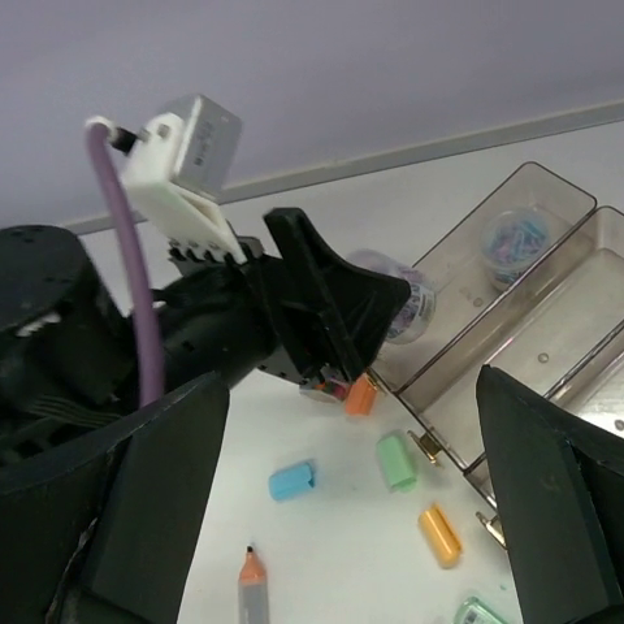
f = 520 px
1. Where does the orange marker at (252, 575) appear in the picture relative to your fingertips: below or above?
Below.
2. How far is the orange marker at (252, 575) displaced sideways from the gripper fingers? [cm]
9.2 cm left.
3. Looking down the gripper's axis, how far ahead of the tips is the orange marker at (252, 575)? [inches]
1.1 in.
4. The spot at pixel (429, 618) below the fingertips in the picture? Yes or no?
Yes.
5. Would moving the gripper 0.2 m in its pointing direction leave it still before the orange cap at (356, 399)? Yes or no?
No.
